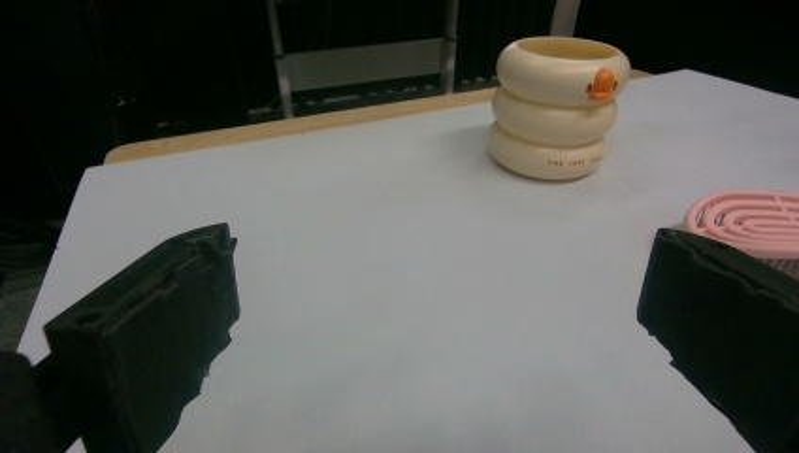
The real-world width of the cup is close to 96 mm.
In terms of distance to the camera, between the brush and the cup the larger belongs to the cup.
